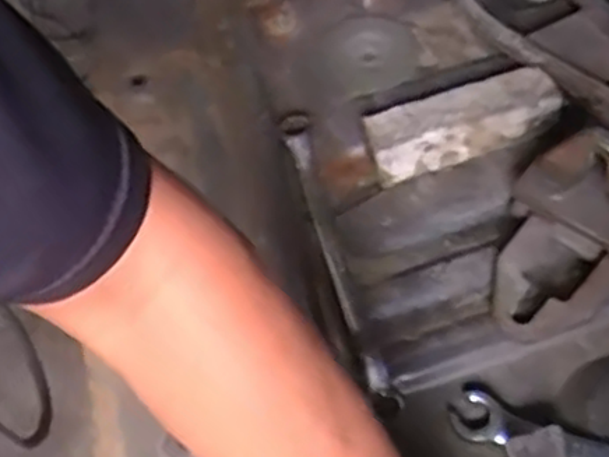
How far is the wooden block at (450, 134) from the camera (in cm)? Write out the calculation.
Endpoints: (370, 153), (561, 93)
True span: about 15.1 cm
Span in pixels = sqrt((561 - 370)^2 + (153 - 93)^2) = 200 px
Focal length: about 870 px
Depth = focal length * true span / span in pixels = 870 * 15.1 / 200 = 65.7 cm
